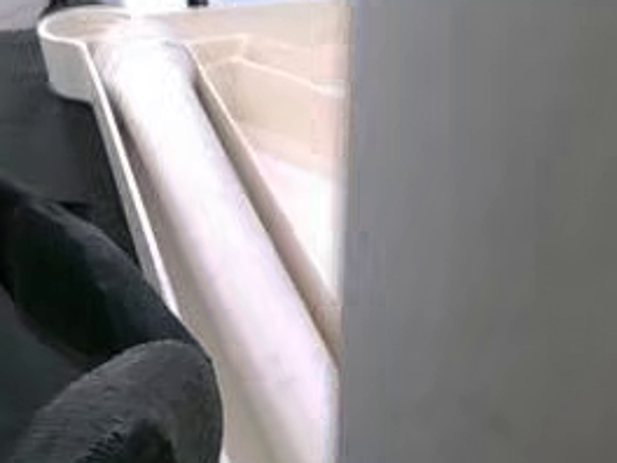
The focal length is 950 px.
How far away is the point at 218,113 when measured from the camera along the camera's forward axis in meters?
0.438

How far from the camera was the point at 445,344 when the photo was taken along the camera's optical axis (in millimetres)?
63

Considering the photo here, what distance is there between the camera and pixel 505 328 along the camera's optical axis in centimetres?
6.0

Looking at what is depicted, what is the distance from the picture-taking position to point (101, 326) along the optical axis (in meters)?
0.183

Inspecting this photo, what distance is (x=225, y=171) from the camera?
0.371 m

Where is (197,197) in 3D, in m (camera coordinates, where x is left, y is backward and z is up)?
(0.040, -0.351, 0.012)

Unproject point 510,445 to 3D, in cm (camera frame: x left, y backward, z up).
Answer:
(-1.4, -6.2, -1.4)

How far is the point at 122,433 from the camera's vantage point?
7.8cm

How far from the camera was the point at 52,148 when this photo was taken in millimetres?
483

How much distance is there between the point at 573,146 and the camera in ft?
0.177

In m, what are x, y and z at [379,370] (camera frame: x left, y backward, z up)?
(-0.005, -0.068, -0.010)

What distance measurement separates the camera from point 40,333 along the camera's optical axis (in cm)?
19.6

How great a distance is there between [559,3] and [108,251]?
155mm
